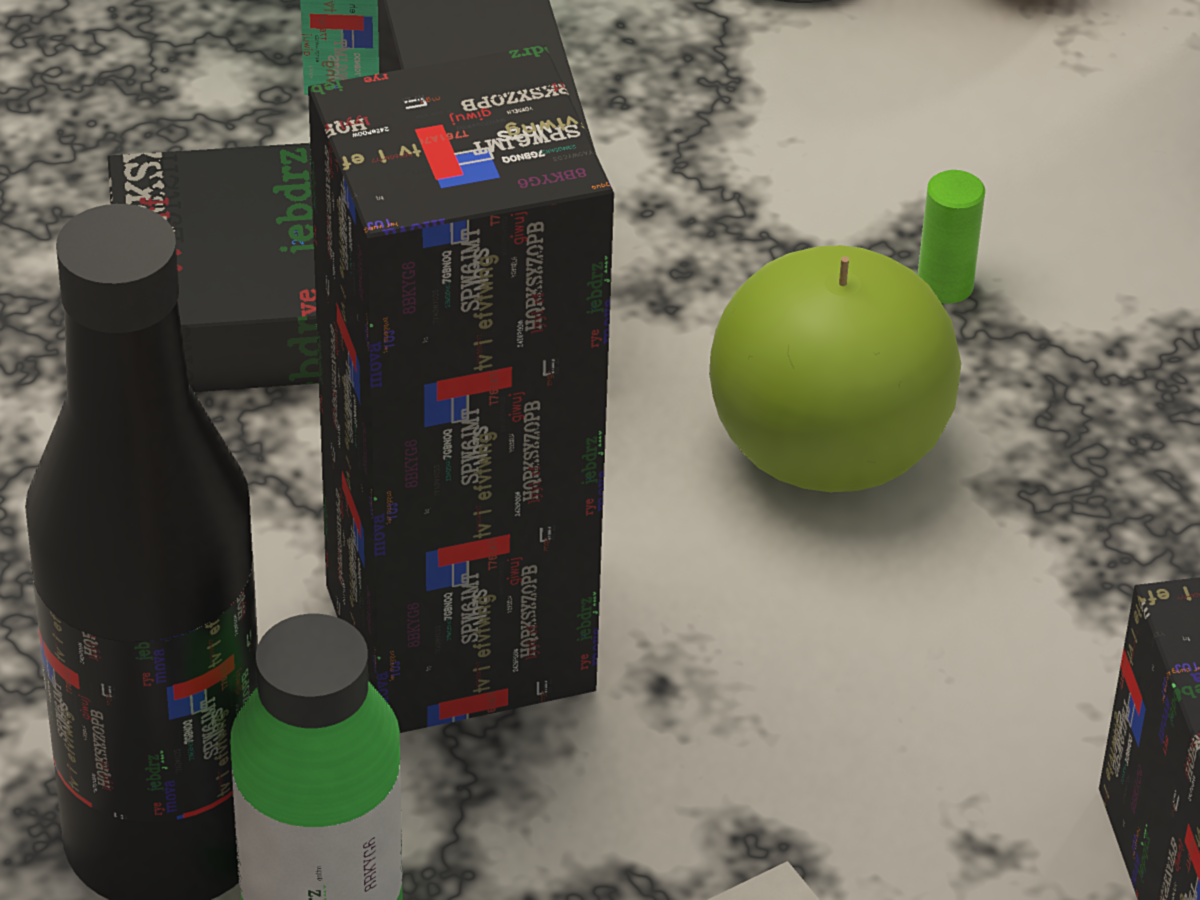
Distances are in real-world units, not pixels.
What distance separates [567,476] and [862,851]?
14.3 cm

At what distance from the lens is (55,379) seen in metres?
1.28

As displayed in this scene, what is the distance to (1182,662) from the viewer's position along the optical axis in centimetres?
108.3

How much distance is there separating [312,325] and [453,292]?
0.21m

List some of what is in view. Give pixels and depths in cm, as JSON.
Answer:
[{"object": "cylinder", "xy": [951, 234], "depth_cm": 129.5}]

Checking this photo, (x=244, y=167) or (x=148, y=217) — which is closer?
(x=148, y=217)

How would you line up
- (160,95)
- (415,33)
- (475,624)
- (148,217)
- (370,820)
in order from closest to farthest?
(148,217), (370,820), (475,624), (415,33), (160,95)

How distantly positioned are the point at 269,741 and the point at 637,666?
0.572 ft

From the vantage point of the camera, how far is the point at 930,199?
1.29 meters

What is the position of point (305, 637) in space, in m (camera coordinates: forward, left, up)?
(1.055, 0.079, -0.051)

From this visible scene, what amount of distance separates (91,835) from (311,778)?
0.09m

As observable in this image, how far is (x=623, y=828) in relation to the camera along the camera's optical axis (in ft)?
3.78

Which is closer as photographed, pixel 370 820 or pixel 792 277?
pixel 370 820

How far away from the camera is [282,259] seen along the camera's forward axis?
1.28 meters

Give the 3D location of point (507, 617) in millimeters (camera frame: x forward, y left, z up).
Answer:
(1154, 27, -49)

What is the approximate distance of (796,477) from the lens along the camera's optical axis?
4.021ft

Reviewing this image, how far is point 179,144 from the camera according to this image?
1.37 metres

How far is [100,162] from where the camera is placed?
135.8 cm
